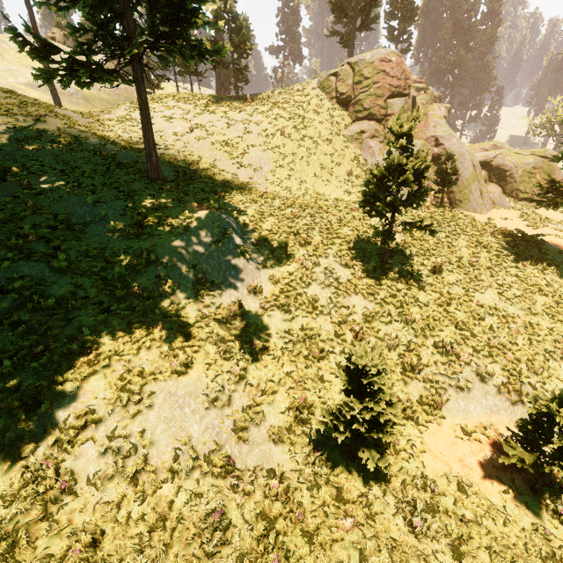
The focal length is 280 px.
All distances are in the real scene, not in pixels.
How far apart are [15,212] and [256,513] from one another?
14.3 m

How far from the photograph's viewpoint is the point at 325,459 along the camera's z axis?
23.4ft

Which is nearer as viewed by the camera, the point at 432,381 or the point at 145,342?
the point at 145,342

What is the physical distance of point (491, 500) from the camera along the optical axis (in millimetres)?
6820

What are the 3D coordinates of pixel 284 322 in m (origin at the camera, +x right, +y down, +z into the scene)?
(0.12, 1.53, 10.52)

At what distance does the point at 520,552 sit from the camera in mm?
5801

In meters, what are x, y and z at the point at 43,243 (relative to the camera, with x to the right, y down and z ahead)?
(-8.79, -1.41, 10.40)

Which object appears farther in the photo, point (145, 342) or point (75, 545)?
point (145, 342)

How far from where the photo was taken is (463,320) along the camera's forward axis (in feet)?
37.5

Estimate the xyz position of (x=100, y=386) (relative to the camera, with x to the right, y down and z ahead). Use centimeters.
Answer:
(-429, 250, 669)

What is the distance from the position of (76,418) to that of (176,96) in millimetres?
31657

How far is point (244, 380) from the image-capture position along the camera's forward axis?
8.32 metres

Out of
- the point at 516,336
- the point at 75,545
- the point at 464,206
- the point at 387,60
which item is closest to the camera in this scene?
the point at 75,545

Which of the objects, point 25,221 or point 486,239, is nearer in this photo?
point 25,221

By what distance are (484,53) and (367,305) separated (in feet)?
260

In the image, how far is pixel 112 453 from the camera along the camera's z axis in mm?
5805

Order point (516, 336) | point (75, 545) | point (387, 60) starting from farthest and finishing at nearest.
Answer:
point (387, 60)
point (516, 336)
point (75, 545)

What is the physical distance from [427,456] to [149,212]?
13787 mm

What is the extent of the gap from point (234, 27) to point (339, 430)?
32.3m

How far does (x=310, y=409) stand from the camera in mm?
8195

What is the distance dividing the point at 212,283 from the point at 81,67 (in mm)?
10161

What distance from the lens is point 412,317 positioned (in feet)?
36.5

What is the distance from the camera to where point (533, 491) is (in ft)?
23.3
